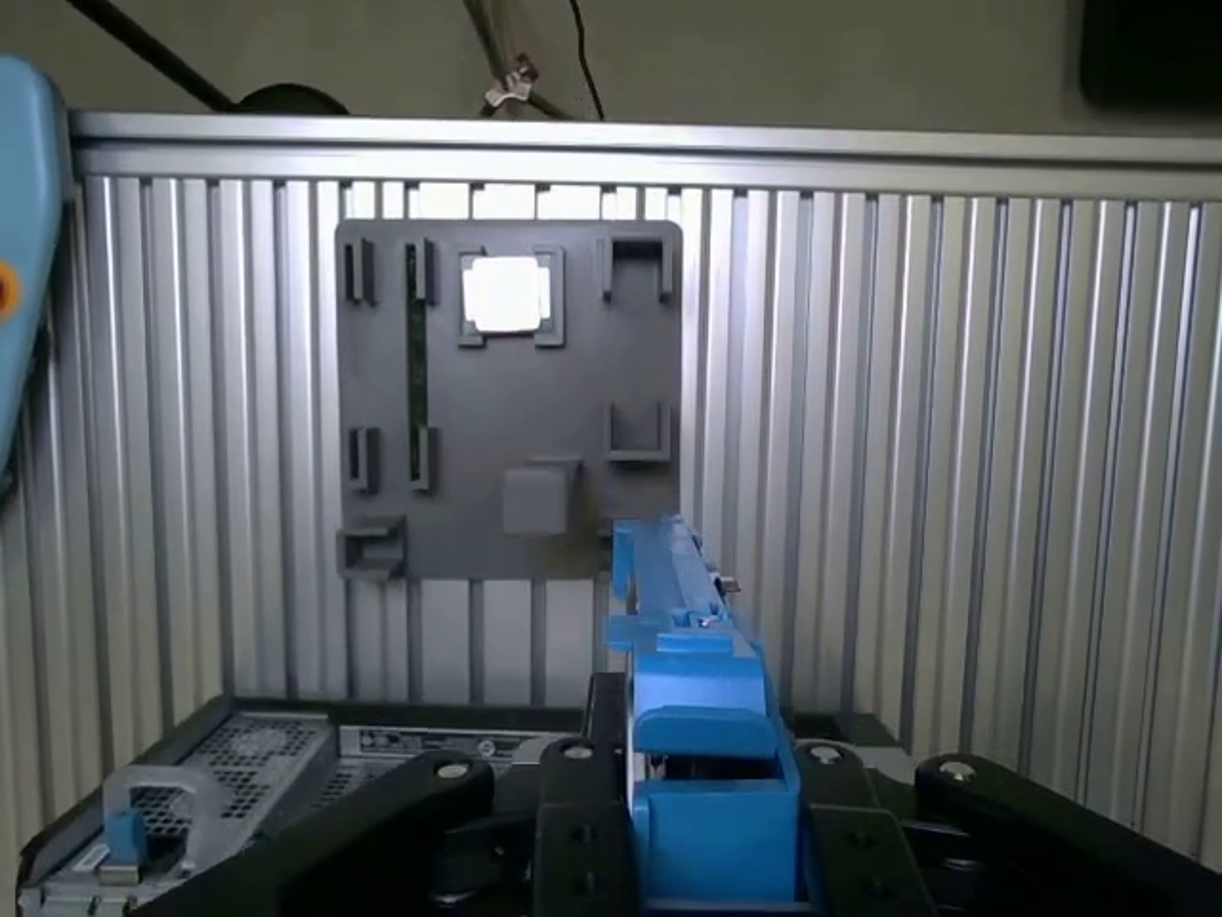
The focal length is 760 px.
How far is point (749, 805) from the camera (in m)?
0.10
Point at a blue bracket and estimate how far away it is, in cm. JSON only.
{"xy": [718, 839], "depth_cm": 9.9}
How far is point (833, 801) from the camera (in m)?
0.10
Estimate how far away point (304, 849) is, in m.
0.09
